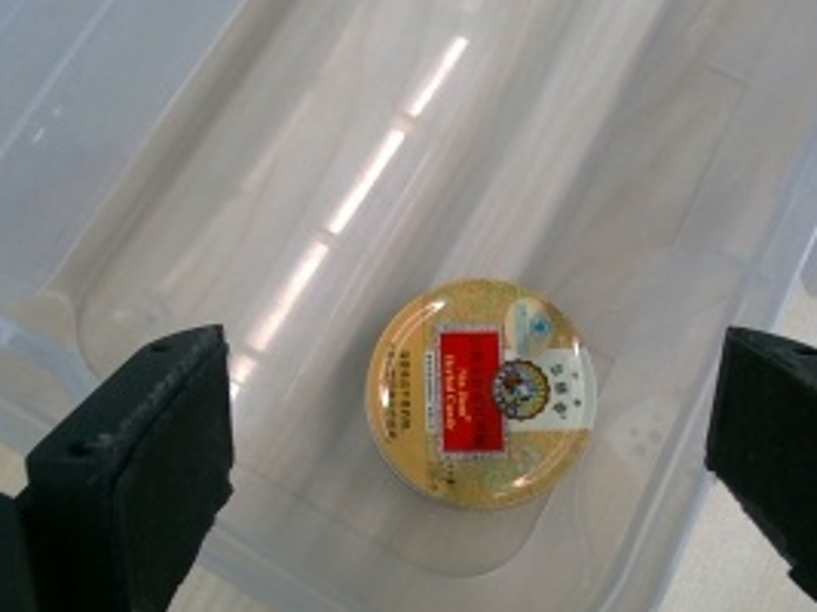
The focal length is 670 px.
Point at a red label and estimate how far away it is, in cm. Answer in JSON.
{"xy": [478, 390], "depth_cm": 20.1}
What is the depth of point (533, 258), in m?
0.238
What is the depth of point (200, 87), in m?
0.255
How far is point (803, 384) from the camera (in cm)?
8.1
